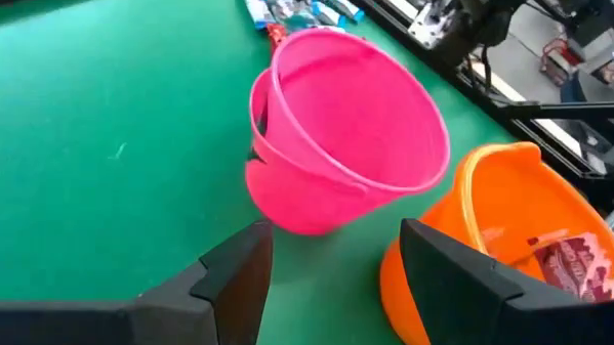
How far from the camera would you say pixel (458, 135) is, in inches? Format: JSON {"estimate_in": 19.6}
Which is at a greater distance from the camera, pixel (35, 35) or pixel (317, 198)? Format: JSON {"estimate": "pixel (35, 35)"}
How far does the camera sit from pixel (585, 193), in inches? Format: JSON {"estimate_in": 22.8}
